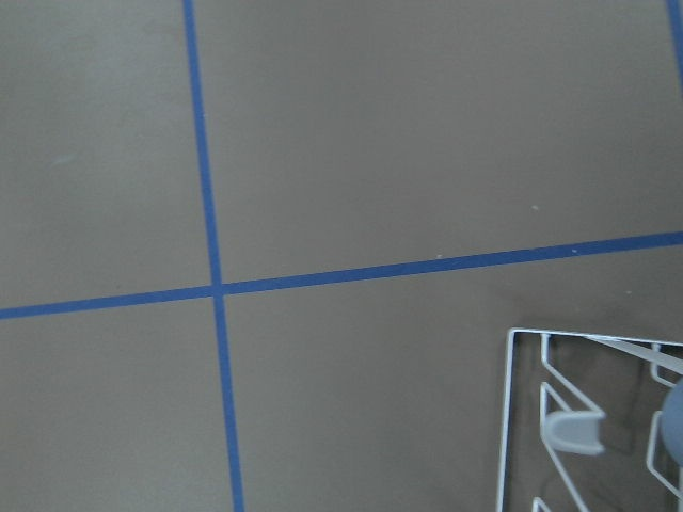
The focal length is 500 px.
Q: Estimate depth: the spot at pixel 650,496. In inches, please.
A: 14.2 in.
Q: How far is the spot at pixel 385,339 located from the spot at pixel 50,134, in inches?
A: 14.3 in.
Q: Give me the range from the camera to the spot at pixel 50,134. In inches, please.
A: 18.2 in.
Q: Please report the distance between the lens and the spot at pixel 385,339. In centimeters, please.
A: 40.4 cm.
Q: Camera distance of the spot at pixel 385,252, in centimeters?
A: 40.6 cm.
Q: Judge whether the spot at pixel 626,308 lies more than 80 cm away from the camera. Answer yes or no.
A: No.
